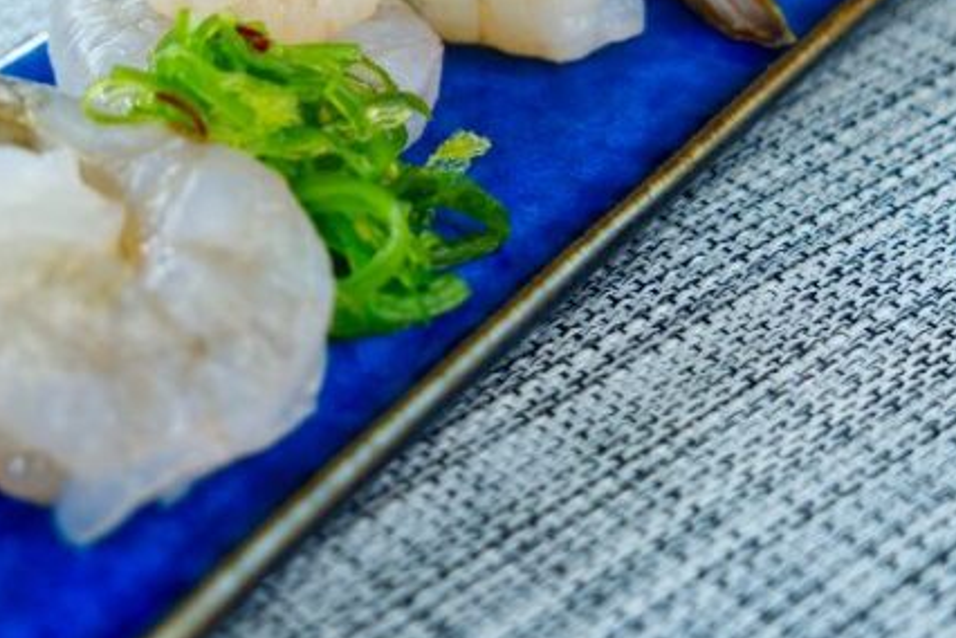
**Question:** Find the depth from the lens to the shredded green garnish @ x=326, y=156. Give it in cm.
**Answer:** Approx. 33.9 centimeters.

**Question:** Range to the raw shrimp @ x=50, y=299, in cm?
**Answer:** Approx. 30.7 centimeters.

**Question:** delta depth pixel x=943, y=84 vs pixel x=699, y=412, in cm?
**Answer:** Approx. 5.8 centimeters.

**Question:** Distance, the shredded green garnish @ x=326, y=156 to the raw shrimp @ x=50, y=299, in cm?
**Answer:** Approx. 4.3 centimeters.

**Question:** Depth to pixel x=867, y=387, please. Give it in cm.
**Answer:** Approx. 33.6 centimeters.

